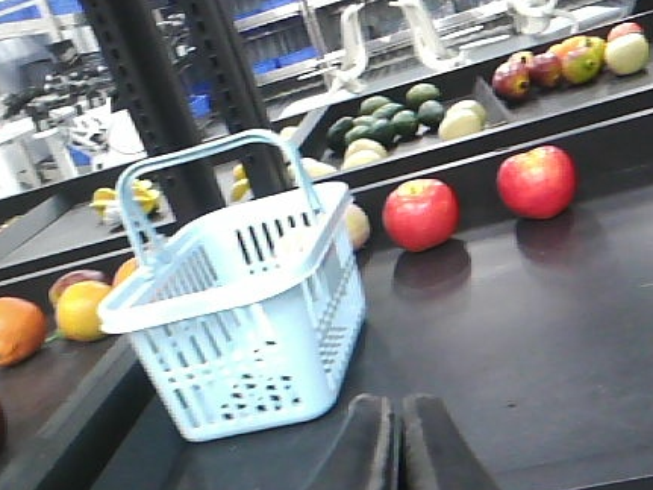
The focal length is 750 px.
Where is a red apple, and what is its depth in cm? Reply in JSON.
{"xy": [420, 213], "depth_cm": 94.9}
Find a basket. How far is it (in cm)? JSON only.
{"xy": [238, 310], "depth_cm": 61.9}
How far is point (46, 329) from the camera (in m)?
1.081
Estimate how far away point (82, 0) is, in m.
1.040
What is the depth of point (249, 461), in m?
0.647
